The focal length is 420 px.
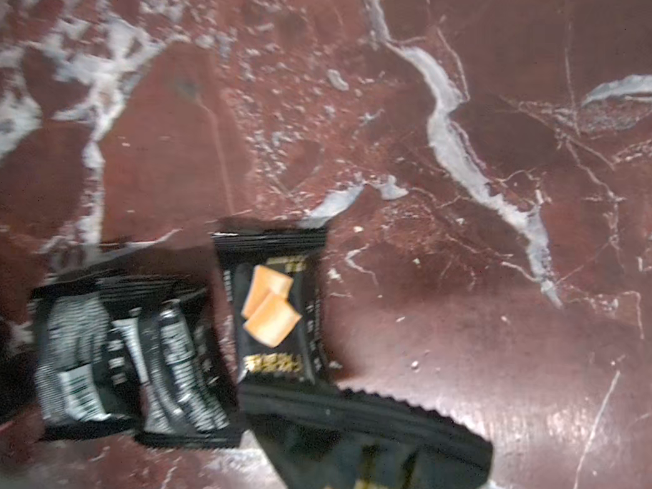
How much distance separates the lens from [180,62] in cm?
19.4

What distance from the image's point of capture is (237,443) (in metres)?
0.205

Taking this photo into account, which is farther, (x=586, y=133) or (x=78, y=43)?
(x=78, y=43)

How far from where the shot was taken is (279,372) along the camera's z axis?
0.183 m

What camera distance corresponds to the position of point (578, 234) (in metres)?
0.156

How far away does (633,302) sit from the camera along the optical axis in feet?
0.506

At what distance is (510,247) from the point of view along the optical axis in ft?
0.539

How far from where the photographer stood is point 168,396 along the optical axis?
191 millimetres

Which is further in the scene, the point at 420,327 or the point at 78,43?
the point at 78,43

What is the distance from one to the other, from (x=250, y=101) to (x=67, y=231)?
0.117m

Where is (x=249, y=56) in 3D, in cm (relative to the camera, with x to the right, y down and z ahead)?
(-3.1, -7.4, 18.4)

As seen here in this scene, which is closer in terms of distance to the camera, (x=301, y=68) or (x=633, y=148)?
(x=633, y=148)

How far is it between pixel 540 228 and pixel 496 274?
0.024 m

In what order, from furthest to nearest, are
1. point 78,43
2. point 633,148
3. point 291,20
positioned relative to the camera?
point 78,43 > point 291,20 > point 633,148

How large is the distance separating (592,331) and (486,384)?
0.156 ft

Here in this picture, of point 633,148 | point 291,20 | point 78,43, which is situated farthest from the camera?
point 78,43

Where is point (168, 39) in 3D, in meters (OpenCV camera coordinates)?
(-0.068, -0.083, 0.194)

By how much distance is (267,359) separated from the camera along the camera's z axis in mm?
185

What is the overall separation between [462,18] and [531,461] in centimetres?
17.4

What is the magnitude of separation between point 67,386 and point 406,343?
0.501 ft

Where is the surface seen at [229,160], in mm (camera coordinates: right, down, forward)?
(-42, -35, 194)

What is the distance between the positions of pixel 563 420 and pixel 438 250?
0.086 meters

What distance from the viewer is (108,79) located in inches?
8.07
